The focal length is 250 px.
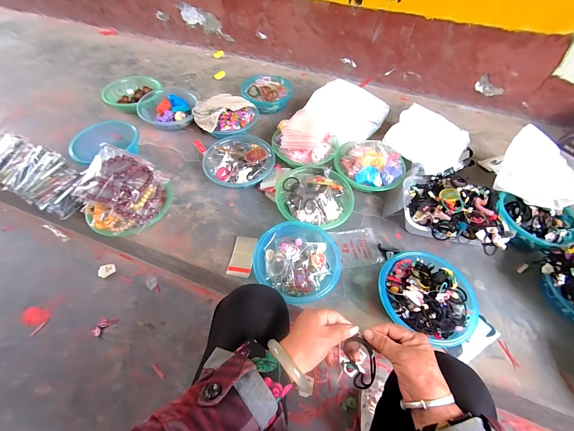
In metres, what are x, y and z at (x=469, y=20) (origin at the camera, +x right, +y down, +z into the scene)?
(0.739, -0.788, 1.019)

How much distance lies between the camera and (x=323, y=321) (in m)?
0.360

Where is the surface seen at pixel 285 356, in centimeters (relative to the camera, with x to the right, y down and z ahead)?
(-0.2, 18.2, 32.6)

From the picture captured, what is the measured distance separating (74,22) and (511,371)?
99.12 inches

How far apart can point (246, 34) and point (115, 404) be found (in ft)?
5.330

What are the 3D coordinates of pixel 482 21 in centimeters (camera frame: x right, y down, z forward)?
(78.4, -77.9, 101.4)

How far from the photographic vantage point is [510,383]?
579 mm

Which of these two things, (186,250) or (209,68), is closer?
(186,250)

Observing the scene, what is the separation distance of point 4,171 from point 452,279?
4.394 feet

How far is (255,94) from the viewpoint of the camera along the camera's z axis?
1.078 m

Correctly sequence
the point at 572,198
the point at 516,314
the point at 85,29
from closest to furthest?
1. the point at 516,314
2. the point at 572,198
3. the point at 85,29

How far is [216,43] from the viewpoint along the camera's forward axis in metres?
1.419

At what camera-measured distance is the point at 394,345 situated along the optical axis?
33.7 centimetres

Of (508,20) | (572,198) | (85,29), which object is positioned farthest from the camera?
(85,29)

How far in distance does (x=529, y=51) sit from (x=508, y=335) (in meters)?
1.126

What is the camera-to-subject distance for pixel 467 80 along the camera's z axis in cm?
116.2

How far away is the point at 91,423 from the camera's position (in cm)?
67.8

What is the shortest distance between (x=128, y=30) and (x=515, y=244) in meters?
2.236

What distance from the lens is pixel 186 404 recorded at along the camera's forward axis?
291mm

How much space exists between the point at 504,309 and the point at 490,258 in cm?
14.1

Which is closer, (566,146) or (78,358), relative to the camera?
(78,358)

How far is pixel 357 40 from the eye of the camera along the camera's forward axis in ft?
3.888

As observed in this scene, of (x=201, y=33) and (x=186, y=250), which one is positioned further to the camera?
(x=201, y=33)
